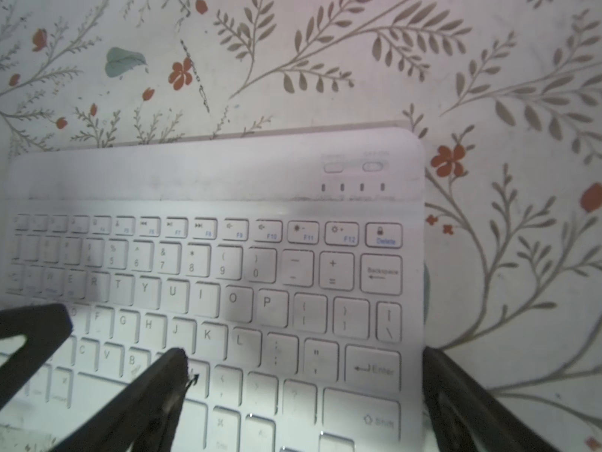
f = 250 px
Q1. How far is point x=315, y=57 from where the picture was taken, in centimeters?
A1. about 11.9 cm

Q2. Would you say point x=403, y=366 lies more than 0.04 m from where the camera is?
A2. yes

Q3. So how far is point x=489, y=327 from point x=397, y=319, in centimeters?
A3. about 3.3 cm

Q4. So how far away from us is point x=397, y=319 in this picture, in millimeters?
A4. about 100 mm

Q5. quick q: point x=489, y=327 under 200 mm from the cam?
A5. yes

